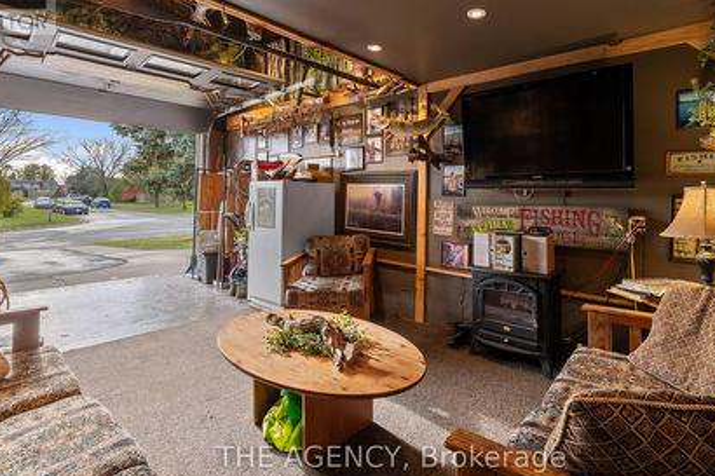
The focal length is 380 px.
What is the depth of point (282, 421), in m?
2.065
